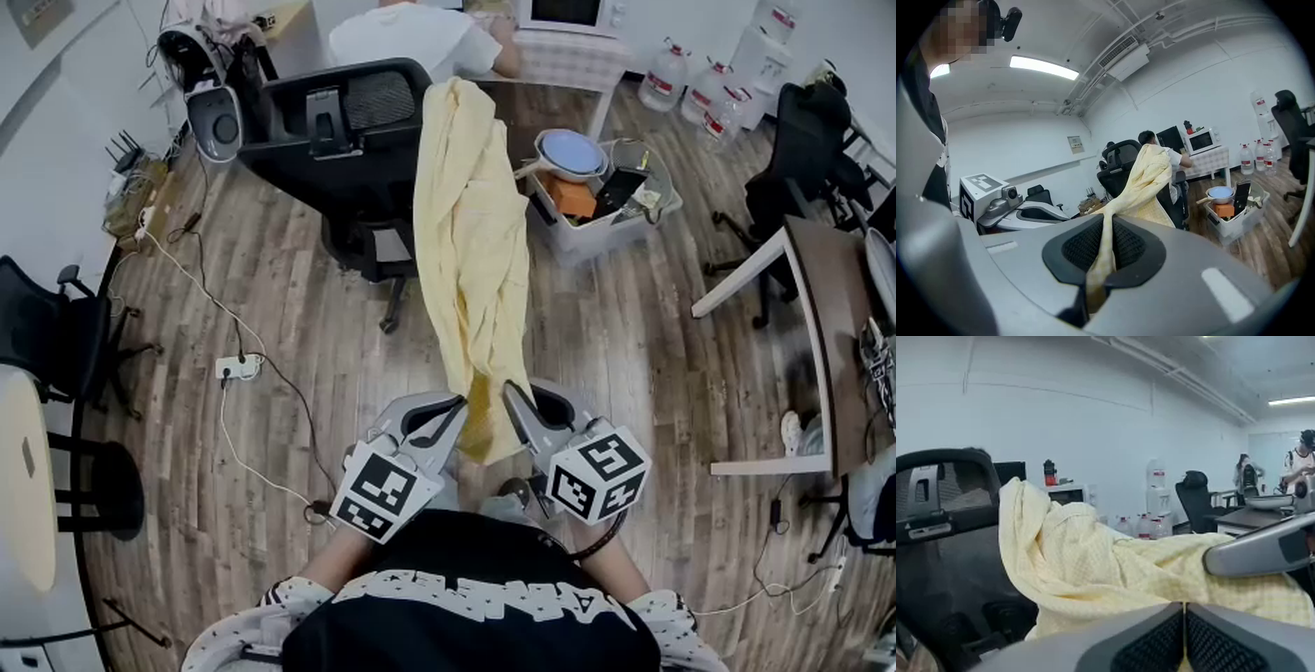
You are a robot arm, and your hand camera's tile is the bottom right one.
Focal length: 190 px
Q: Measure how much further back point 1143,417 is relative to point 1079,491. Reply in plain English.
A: Something like 1.42 m.
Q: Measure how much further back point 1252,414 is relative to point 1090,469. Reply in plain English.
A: Something like 1.54 m.
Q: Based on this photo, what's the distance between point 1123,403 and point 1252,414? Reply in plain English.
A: Just about 4.36 m.
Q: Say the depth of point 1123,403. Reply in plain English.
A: 2.78 m.
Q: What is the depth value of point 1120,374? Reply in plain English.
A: Depth: 2.70 m.
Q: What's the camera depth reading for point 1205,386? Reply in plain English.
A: The depth is 2.85 m.
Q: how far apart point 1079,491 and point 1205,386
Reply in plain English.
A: Best guess: 3.09 m.
